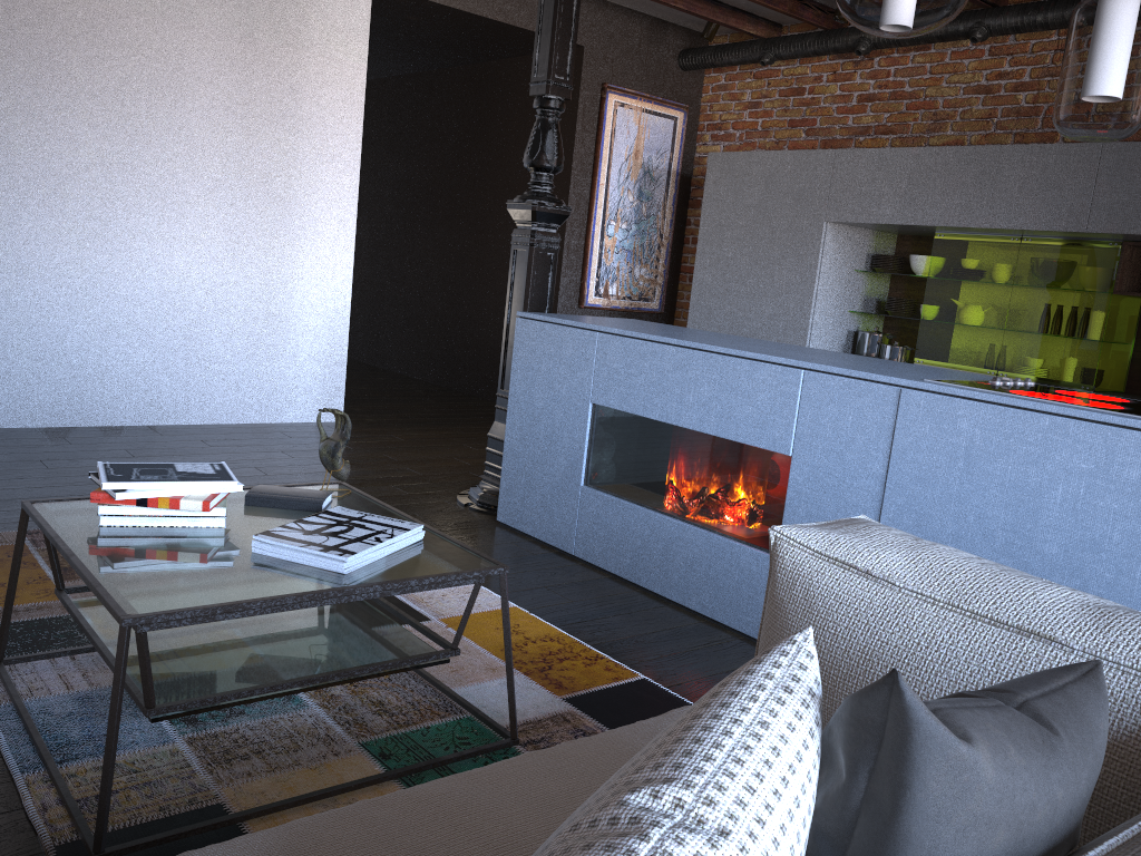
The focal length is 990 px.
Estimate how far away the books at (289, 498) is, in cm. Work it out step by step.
Edges: (245, 496), (332, 500)
Actual size ~ 20.9 cm
Apparent size = sqrt((332 - 245)**2 + (500 - 496)**2) = 87 px
Depth = focal length * actual size / apparent size = 990 * 20.9 / 87 = 237.8 cm
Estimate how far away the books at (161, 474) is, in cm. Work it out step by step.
Edges: (98, 476), (236, 476)
Actual size ~ 30.0 cm
Apparent size = 236 - 98 = 138 px
Depth = focal length * actual size / apparent size = 990 * 30.0 / 138 = 215.2 cm
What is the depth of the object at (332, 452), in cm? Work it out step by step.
Edges: (332, 408), (338, 480)
Actual size ~ 18.2 cm
Apparent size = sqrt((338 - 332)**2 + (480 - 408)**2) = 72 px
Depth = focal length * actual size / apparent size = 990 * 18.2 / 72 = 250.2 cm
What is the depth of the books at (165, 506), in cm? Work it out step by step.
Edges: (91, 501), (225, 507)
Actual size ~ 29.4 cm
Apparent size = sqrt((225 - 91)**2 + (507 - 501)**2) = 134 px
Depth = focal length * actual size / apparent size = 990 * 29.4 / 134 = 217.2 cm
